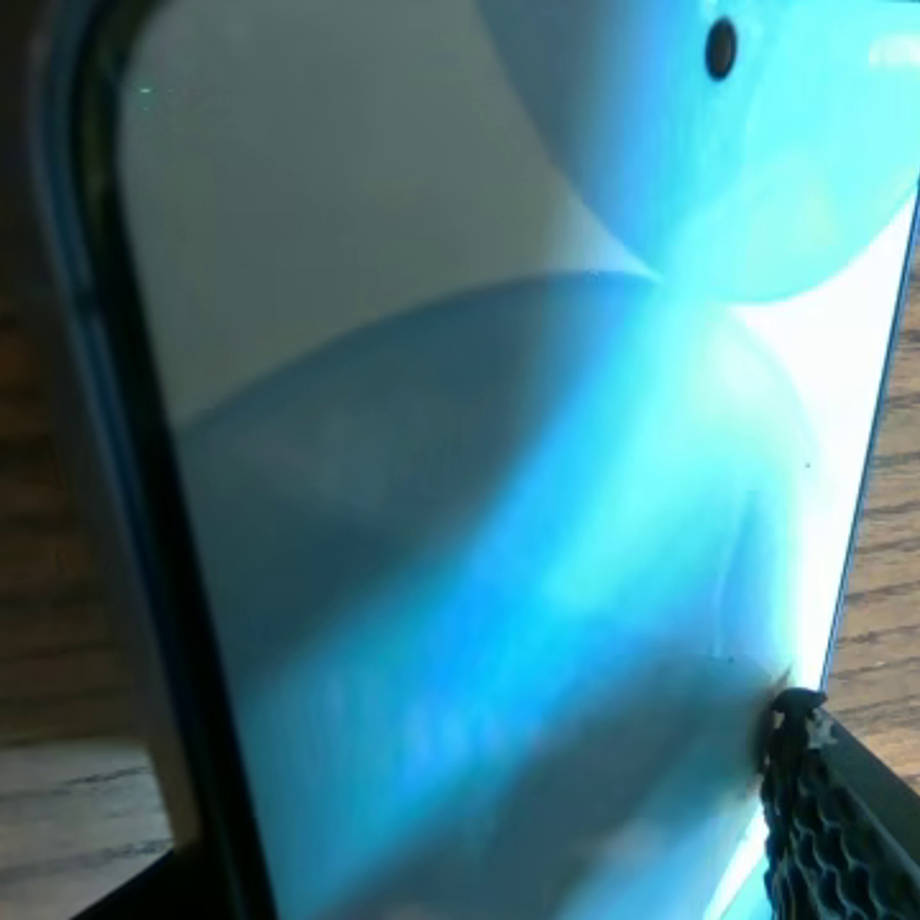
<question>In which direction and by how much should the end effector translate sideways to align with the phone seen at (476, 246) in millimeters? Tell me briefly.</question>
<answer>4 millimeters to the left.</answer>
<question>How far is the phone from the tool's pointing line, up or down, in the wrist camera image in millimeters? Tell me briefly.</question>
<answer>59 millimeters up relative to the gripper axis.</answer>
